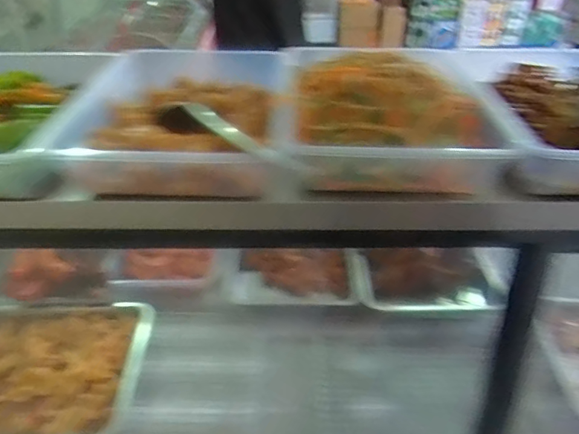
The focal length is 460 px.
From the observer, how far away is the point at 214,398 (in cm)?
83.0

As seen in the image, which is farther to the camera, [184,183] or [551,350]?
[551,350]

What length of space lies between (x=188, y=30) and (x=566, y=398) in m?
2.573

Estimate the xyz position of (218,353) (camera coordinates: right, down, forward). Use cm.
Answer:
(-14.0, 26.8, 90.4)

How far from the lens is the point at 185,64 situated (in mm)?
685

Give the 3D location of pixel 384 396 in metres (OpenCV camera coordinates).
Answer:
(0.173, 0.326, 0.835)

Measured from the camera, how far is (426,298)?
1.013 m

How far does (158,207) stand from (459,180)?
0.316 m

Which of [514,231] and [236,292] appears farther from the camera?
[236,292]

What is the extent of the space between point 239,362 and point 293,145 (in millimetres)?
576

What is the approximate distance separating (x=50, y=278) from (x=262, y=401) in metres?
0.496

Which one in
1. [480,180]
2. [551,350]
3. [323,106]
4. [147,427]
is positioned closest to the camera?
[480,180]

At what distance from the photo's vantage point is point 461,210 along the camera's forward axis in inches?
18.99

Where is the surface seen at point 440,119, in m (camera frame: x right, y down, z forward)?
(0.166, -0.106, 0.504)

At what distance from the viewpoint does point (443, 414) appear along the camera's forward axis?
801 mm

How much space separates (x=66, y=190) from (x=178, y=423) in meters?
0.492

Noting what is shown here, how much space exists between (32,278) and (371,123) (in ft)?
2.566

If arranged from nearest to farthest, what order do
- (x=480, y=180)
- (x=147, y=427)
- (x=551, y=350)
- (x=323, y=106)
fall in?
(x=480, y=180) < (x=323, y=106) < (x=147, y=427) < (x=551, y=350)

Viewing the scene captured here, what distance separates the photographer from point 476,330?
3.015 feet

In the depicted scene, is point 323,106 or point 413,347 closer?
point 323,106

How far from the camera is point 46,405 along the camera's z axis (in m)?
0.781

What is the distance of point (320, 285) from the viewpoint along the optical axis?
1051 millimetres

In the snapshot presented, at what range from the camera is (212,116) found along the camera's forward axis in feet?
1.673
